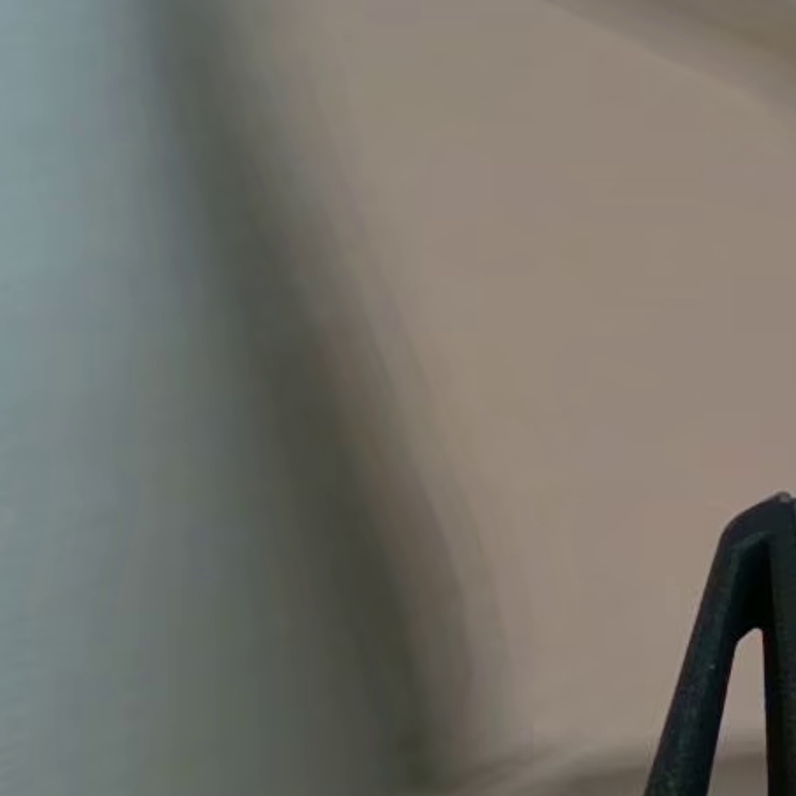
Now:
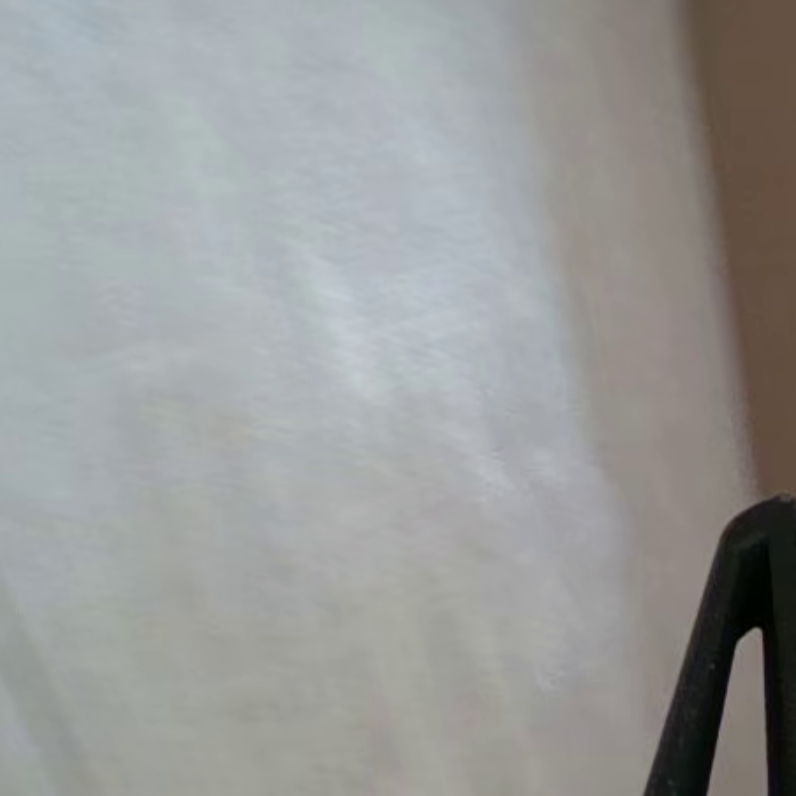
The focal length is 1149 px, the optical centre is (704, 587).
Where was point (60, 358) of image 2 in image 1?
out of view
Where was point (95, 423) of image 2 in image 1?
out of view
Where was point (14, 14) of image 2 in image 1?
out of view
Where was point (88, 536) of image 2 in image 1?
out of view
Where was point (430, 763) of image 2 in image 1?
out of view
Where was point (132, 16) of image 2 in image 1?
out of view
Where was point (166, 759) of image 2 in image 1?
out of view
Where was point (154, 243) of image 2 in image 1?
out of view
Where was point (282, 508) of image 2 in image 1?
out of view
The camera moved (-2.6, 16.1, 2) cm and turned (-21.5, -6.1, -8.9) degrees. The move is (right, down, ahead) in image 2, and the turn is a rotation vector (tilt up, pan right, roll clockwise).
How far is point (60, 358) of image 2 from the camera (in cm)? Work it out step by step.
In image 1: out of view, so can't triangulate
Estimated depth ≈ 21.4 cm
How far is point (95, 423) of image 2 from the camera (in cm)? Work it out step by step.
In image 1: out of view, so can't triangulate
Estimated depth ≈ 21.9 cm
